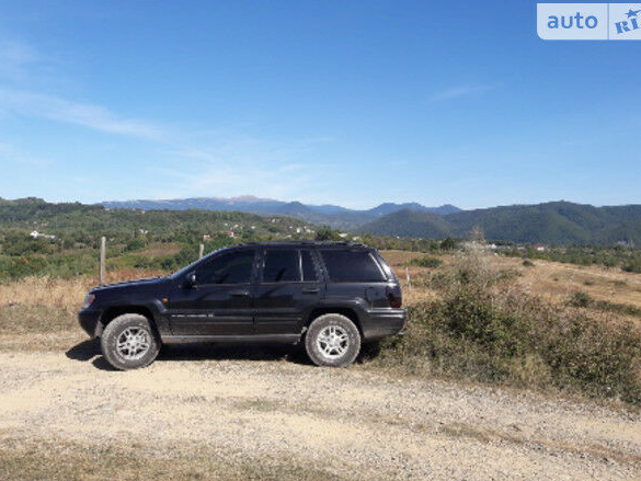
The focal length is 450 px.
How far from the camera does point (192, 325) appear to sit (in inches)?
268

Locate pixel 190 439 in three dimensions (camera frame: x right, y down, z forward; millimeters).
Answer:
(-1295, 1984, 4470)

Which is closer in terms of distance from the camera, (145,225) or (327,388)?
(327,388)

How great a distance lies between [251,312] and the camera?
6819 millimetres

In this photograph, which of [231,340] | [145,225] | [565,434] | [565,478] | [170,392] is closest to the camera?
[565,478]

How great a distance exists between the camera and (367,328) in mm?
6799

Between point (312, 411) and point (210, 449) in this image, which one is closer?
point (210, 449)

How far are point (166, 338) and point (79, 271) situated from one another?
17.4m

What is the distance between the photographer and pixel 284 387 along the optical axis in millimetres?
5971

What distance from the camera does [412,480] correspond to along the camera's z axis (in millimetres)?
3725

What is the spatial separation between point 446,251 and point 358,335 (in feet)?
134

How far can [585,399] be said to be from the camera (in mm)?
5746

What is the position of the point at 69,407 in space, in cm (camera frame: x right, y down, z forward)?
(-295, 196, 531)

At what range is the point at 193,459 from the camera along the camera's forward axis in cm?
403

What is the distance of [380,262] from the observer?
7.01 metres

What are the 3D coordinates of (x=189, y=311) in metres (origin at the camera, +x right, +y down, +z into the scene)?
(-1.98, 1.08, 6.80)

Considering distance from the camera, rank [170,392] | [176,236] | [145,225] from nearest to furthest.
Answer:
[170,392] < [176,236] < [145,225]

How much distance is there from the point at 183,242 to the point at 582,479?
129 ft

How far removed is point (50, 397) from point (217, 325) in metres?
2.25

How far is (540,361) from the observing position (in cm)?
675

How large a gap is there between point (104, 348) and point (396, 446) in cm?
459

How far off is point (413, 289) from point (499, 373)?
683 centimetres

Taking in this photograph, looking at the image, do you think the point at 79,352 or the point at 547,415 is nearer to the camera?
the point at 547,415
